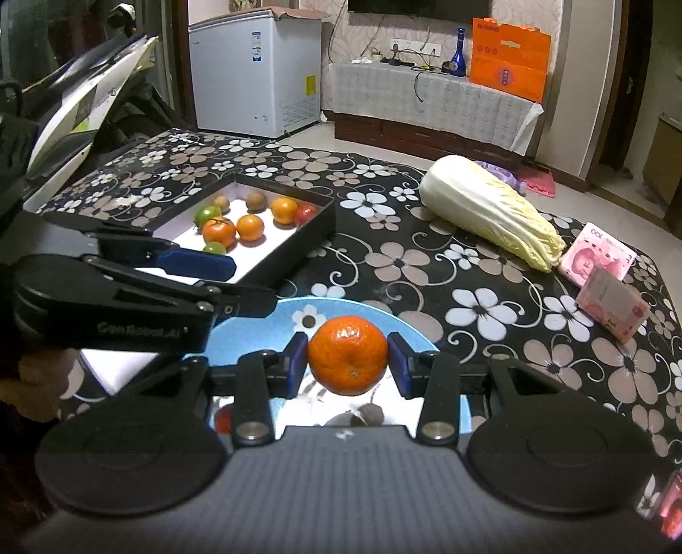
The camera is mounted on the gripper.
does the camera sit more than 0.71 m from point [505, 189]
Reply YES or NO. NO
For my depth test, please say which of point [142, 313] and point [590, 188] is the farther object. point [590, 188]
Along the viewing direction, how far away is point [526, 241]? 0.33 m
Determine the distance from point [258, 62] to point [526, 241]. 1.88 m
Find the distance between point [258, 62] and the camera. 1.59 m
